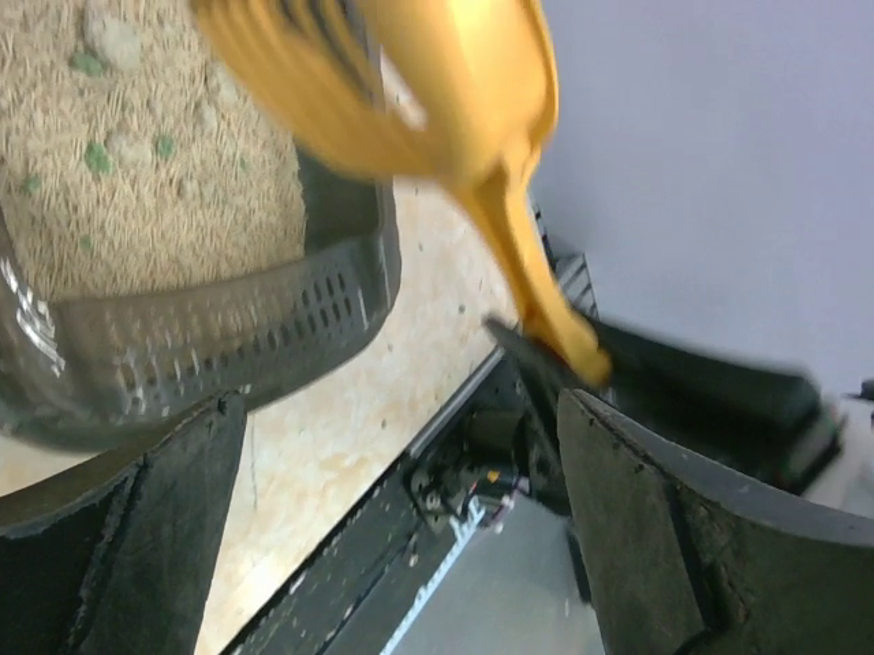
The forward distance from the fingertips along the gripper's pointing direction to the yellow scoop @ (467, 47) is 4 cm.
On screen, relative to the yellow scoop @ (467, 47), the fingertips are lower.
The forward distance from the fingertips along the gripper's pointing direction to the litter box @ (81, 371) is 6 cm.
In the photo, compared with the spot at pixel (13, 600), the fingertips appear higher.
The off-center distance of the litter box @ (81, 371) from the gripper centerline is 13 cm to the left.
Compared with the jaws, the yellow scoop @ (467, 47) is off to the right.
